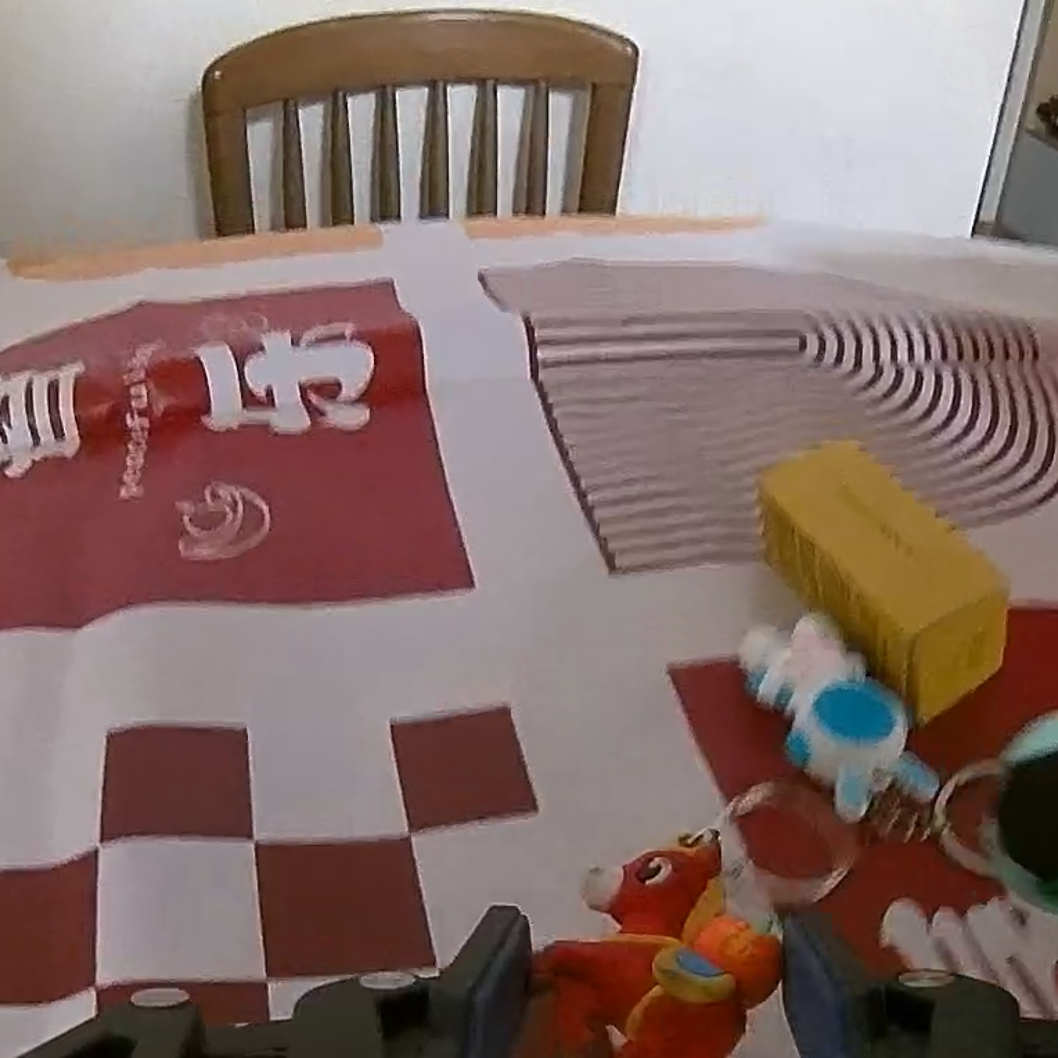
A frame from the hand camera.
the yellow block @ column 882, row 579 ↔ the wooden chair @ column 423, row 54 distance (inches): 37.1
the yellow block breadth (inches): 1.5
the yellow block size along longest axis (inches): 3.1
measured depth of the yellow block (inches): 9.4
